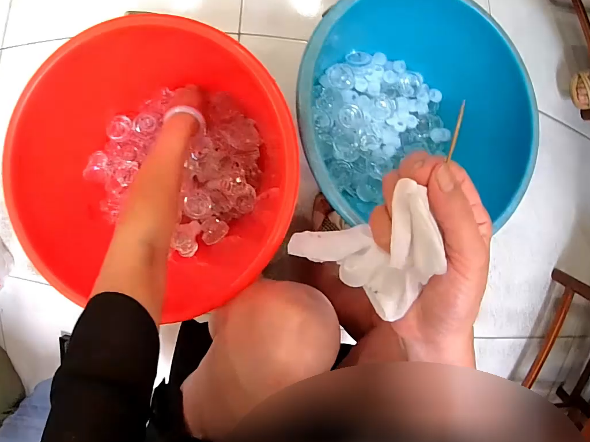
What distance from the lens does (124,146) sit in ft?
1.834

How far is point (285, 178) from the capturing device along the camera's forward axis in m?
0.366

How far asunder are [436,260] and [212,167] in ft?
1.513

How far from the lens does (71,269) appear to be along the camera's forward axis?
18.25 inches

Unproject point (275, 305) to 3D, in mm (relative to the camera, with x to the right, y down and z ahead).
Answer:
(-16, 75, 310)

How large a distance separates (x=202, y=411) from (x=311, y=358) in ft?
0.484

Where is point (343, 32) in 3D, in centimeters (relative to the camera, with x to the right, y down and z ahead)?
(9.9, -31.9, 54.3)

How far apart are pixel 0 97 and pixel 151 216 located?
655 mm

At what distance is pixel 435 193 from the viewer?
6.16 inches

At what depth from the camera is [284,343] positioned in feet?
0.960

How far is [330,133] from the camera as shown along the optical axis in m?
0.601

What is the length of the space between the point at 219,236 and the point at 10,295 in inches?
24.09

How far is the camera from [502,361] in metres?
0.809

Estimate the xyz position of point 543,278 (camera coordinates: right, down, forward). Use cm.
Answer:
(70.6, 13.6, 79.2)

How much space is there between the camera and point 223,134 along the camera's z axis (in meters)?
0.551

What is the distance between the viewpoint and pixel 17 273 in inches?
25.62

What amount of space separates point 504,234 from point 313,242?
737 millimetres
